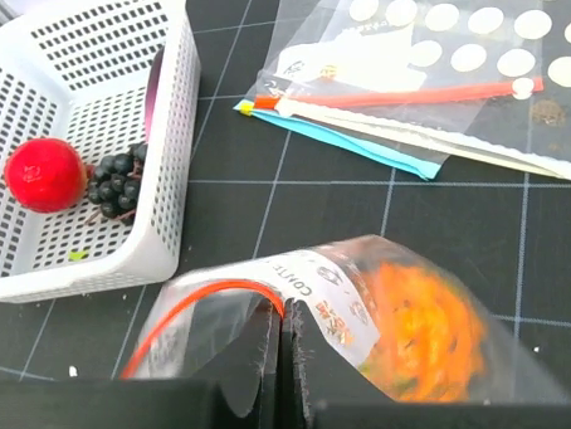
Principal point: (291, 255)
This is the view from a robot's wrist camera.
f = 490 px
With the camera at the origin and axes x right, y down, z forward, what are the coordinates of the red apple in cm?

(-24.0, -8.2, 47.7)

